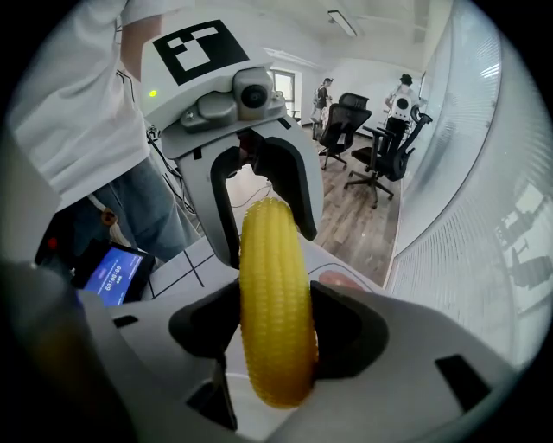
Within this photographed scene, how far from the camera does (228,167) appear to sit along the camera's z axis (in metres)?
0.108

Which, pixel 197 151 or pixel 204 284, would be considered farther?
pixel 204 284

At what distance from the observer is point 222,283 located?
138mm

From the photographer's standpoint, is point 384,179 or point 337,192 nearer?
point 337,192

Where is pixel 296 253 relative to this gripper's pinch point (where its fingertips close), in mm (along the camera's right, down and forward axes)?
(23, -27, -10)

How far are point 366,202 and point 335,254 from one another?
799 millimetres

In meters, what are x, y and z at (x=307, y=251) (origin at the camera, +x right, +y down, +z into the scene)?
(0.042, 0.042, 0.166)

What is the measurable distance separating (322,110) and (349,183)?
6.917 feet

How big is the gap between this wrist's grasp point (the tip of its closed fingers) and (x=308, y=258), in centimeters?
7.2

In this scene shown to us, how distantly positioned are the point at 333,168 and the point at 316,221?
77.52 inches

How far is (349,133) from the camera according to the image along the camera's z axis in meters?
1.277

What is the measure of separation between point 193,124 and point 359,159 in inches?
62.50

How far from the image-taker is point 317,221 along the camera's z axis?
109mm

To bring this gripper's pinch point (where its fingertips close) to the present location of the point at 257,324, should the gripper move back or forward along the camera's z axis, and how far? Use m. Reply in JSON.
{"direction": "back", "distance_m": 0.046}

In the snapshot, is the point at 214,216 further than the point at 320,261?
No

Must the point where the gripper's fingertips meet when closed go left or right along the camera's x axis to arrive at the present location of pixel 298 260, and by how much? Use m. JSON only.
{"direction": "right", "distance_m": 0.024}

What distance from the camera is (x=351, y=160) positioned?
1.916 m

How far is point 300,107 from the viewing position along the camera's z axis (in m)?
2.821

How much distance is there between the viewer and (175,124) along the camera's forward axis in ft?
0.232

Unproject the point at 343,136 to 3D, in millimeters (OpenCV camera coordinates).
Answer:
(827, -1007, 1322)

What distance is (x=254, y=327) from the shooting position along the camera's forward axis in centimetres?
6.0

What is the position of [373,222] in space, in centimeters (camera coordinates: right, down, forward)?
(95.4, 3.6, 108.9)

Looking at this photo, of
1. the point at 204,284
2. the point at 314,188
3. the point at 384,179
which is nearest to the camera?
the point at 314,188

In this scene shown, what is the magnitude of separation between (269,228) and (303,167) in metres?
0.058

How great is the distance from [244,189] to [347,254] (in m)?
1.295

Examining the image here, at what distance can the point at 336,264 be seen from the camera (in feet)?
0.494

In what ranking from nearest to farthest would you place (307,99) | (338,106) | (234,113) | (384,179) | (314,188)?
(234,113), (314,188), (338,106), (384,179), (307,99)
